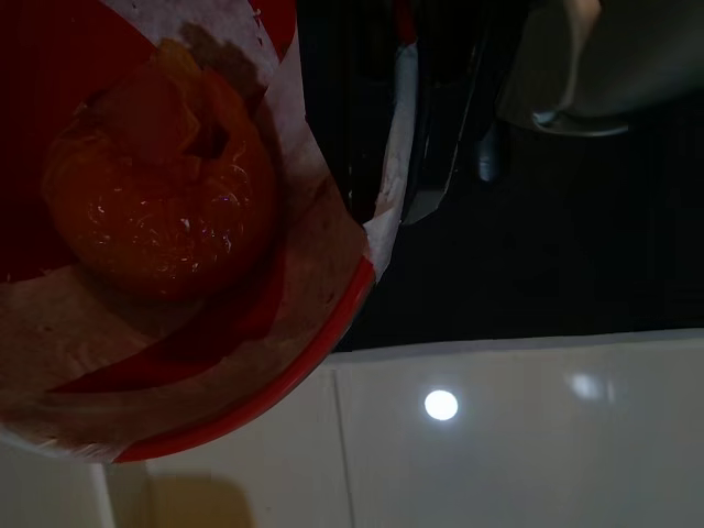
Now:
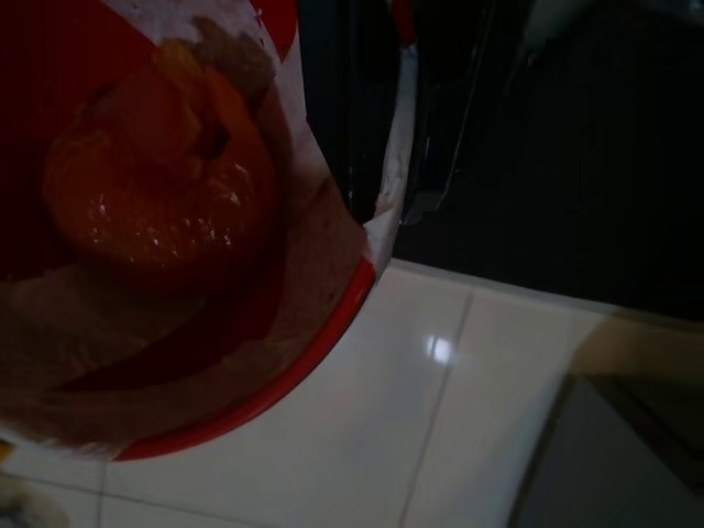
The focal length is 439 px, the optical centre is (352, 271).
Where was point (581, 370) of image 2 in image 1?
out of view
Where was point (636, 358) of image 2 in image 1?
out of view
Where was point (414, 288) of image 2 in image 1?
[659, 362]
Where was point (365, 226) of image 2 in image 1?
on the gripper
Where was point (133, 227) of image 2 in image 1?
moved
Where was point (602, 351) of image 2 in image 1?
out of view
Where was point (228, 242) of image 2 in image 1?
moved
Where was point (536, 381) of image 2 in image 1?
out of view
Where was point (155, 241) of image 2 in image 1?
moved
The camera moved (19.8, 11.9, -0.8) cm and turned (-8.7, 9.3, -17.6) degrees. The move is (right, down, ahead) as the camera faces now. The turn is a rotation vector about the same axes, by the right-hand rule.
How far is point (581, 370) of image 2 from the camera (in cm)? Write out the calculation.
Match in image 1: out of view, so can't triangulate
Depth by eye ≈ 80.1 cm
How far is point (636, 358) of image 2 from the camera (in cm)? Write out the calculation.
Match in image 1: out of view, so can't triangulate
Depth by eye ≈ 80.5 cm
